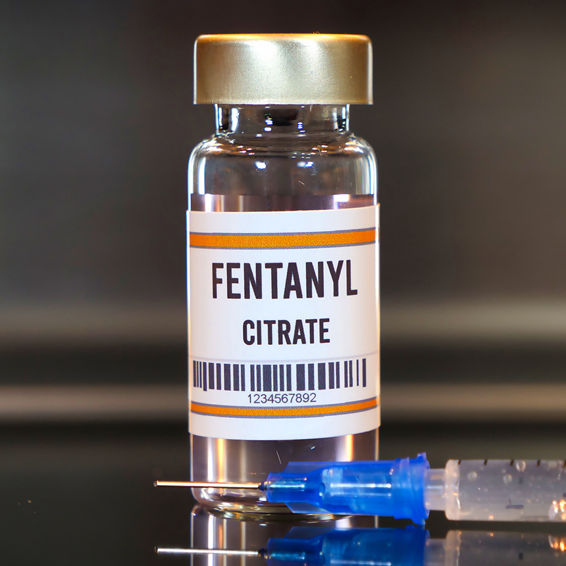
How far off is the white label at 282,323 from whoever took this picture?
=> 17.8 centimeters.
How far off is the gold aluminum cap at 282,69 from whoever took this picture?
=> 17.7 centimeters.
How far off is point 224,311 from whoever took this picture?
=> 18.1 centimeters.
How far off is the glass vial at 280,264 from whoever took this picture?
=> 17.8 centimeters.
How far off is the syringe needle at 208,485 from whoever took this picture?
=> 17.6 centimeters.
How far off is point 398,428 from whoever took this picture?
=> 23.4 centimeters.
